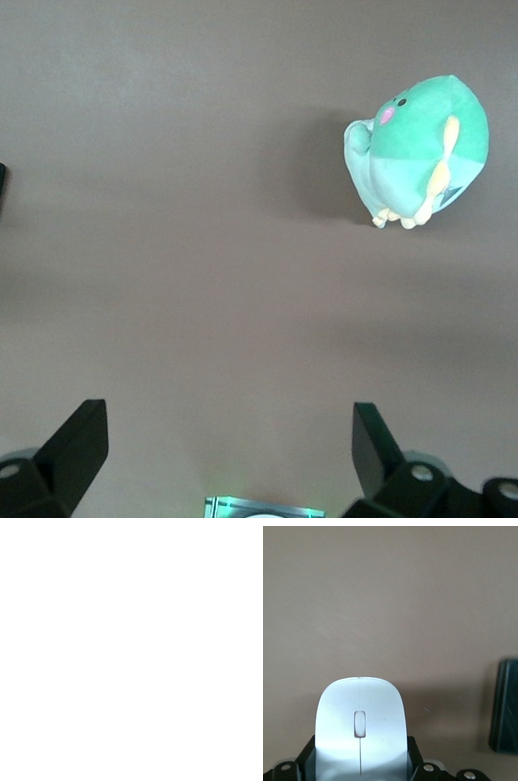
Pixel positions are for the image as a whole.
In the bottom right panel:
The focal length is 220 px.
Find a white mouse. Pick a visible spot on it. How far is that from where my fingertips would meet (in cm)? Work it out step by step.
Where the fingertips would meet: pixel (362, 747), depth ≈ 16.4 cm
White mouse: pixel (359, 734), depth ≈ 13.3 cm
Ahead = object depth - fingertip depth = 13.3 - 16.4 = -3.1 cm
Right of the fingertips ≈ 0.0 cm
Down from the fingertips ≈ -1.9 cm
Straight-line distance = √(ahead² + right² + down²) = √((-3.1)² + 0.0² + (-1.9)²) = 3.6 cm
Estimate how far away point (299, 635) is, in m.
0.208
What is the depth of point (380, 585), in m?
0.204
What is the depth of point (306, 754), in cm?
12.9
